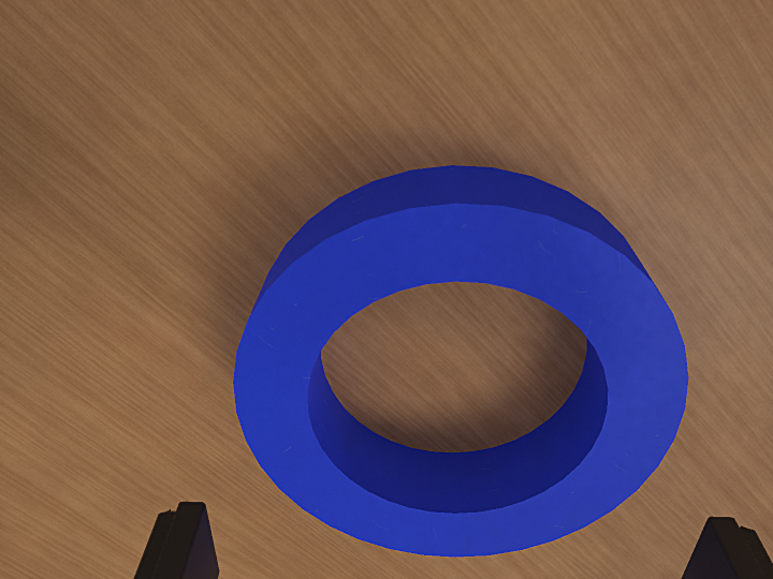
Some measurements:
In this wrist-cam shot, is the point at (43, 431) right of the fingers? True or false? false
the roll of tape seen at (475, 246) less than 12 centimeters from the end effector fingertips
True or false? true
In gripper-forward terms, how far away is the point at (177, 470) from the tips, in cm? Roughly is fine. 6 centimeters
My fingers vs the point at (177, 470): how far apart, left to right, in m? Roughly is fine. left: 0.08 meters
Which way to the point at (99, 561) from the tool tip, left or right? left
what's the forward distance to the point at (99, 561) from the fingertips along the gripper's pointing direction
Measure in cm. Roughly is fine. 6 centimeters
